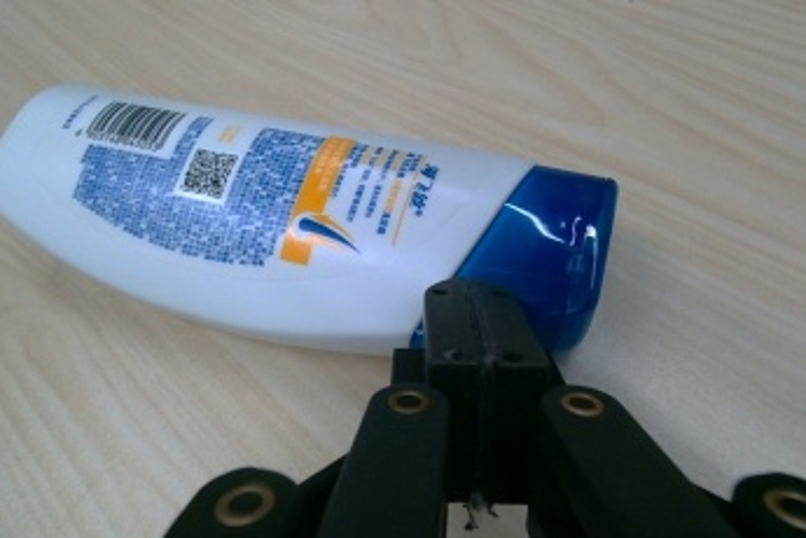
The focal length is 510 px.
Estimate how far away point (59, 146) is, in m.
0.132
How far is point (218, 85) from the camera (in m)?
0.195
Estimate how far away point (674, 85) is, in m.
0.170
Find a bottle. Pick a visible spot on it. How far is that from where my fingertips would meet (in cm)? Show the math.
Where the fingertips would meet: at (454, 319), depth ≈ 11.2 cm
Bottle: at (279, 228), depth ≈ 12.0 cm
Forward = object depth - fingertip depth = 12.0 - 11.2 = 0.8 cm
Right of the fingertips ≈ -4.1 cm
Down from the fingertips ≈ -2.1 cm
Distance = sqrt(forward^2 + right^2 + down^2) = sqrt(0.8^2 + (-4.1)^2 + (-2.1)^2) = 4.7 cm
